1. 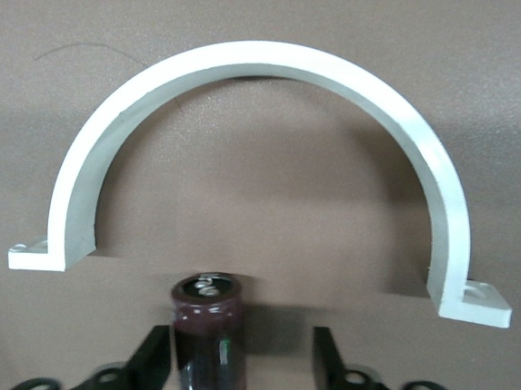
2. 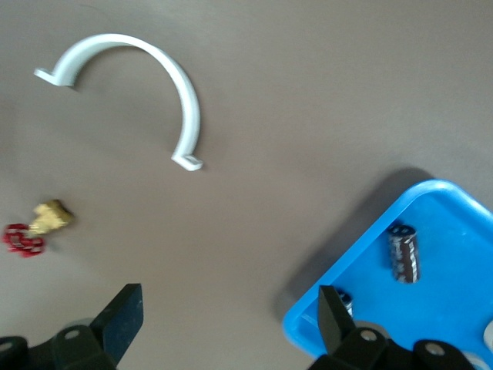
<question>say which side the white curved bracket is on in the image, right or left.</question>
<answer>Left</answer>
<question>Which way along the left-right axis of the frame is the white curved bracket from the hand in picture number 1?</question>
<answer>Right</answer>
